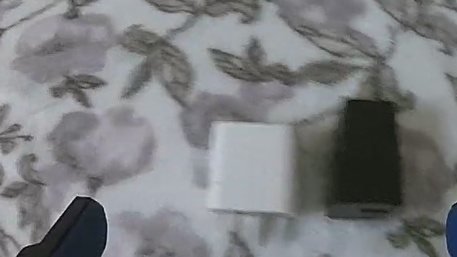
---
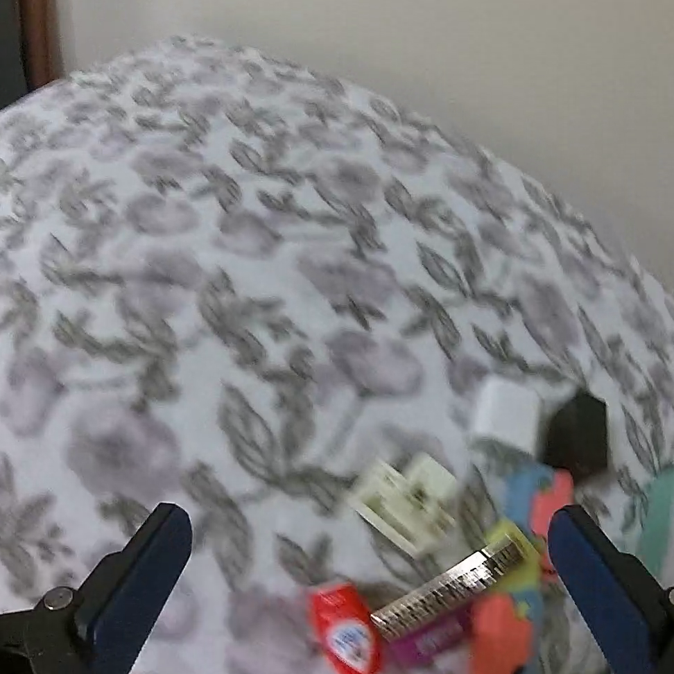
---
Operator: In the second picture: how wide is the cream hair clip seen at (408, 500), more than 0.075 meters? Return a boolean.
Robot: false
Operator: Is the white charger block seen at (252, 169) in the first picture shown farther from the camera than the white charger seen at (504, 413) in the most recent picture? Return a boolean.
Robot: false
